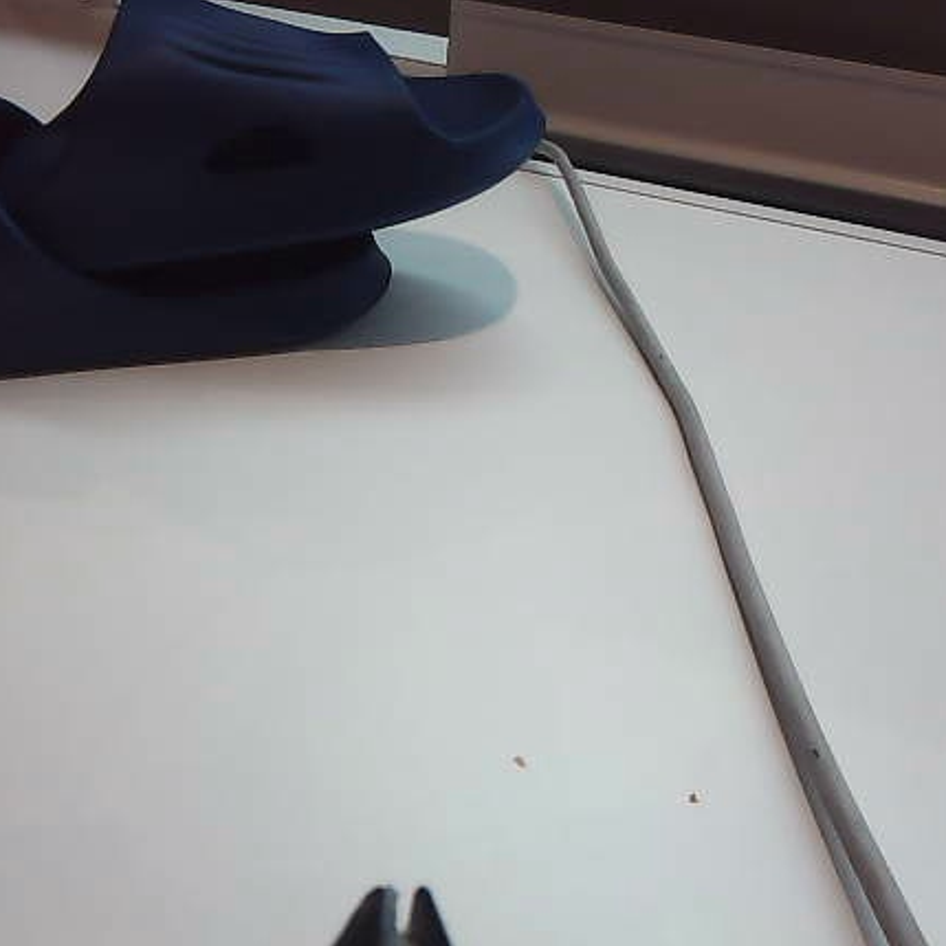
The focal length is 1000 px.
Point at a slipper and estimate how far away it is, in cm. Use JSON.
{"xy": [225, 130], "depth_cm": 32.6}
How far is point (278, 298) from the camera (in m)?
0.377
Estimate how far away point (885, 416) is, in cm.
37.3
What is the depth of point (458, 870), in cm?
21.9
